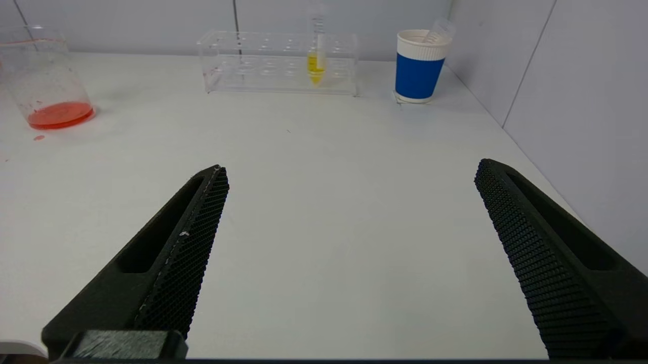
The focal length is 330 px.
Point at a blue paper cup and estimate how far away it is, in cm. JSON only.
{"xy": [421, 56], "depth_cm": 45.3}
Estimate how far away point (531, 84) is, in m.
0.393
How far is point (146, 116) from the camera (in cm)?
44.7
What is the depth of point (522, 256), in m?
0.096
